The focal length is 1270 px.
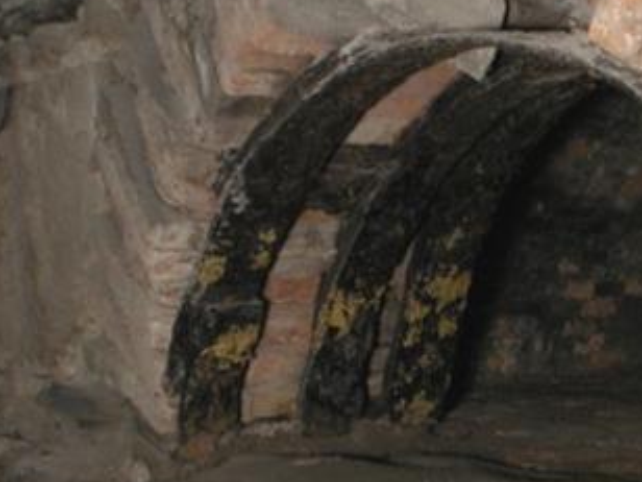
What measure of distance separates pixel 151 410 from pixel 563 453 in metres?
0.83

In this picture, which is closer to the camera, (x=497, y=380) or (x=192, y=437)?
(x=192, y=437)

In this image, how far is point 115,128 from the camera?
250 cm

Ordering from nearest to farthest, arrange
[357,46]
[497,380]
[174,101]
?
1. [357,46]
2. [174,101]
3. [497,380]

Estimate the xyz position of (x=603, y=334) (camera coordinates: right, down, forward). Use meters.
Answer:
(0.82, 0.27, 3.63)

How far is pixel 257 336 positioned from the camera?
2.52 meters

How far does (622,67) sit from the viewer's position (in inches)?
58.4

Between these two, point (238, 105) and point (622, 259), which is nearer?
point (238, 105)

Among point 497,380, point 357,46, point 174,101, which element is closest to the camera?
point 357,46

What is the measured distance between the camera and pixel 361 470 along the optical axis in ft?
7.80

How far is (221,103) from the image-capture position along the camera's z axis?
2189 mm

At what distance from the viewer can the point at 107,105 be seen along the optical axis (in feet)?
8.29

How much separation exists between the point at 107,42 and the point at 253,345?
65 centimetres

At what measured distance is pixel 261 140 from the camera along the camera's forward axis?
2.24 metres

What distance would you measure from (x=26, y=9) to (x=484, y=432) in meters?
1.31

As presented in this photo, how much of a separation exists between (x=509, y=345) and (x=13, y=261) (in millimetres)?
1318

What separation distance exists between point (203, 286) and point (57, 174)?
0.50 m

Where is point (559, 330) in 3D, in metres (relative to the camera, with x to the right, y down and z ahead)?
(0.68, 0.26, 3.58)

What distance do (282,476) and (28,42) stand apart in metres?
1.08

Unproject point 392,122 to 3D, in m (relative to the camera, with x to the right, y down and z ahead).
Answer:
(0.13, -0.21, 2.26)

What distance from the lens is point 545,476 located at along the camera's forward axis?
90.9 inches

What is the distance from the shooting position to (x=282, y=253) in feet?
8.08
